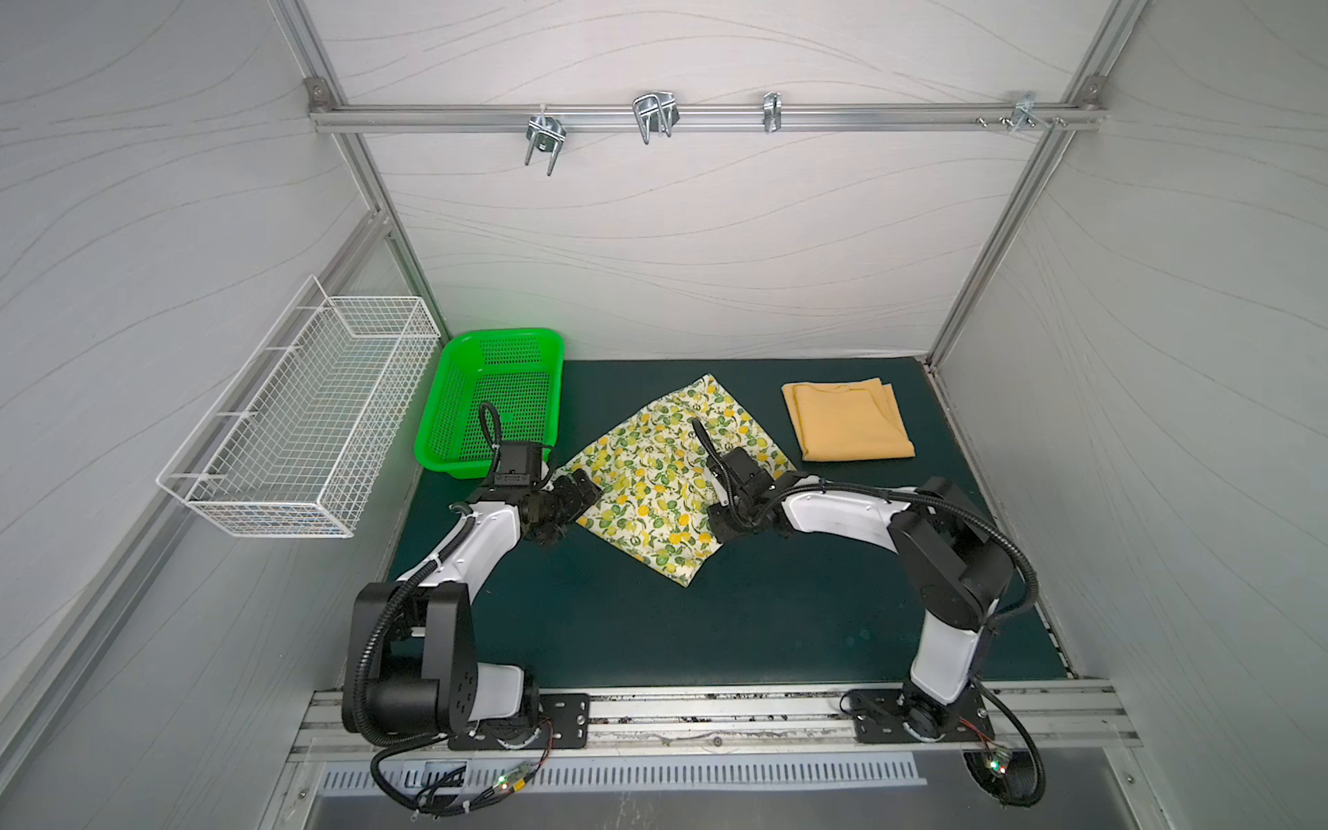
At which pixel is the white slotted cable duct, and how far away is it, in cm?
(549, 770), 71.5 cm
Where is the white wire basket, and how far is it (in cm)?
(290, 445), 69.0 cm
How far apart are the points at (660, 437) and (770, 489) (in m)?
0.396
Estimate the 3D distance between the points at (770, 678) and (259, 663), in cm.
71.8
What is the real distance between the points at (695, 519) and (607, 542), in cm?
16.9
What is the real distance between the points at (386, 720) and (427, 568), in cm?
12.5
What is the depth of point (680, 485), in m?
0.991
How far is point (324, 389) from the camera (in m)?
0.756
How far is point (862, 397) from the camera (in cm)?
115.6
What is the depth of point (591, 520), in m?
0.948
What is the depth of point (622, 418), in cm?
112.9
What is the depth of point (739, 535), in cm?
87.3
